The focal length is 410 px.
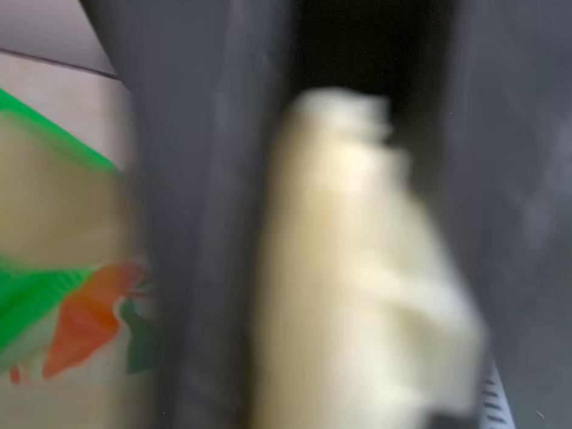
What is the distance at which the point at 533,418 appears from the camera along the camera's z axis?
405 mm

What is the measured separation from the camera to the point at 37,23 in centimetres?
69.5

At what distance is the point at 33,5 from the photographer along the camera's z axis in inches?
26.63

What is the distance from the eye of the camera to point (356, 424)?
0.170ft

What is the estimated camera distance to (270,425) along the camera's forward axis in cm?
5.4
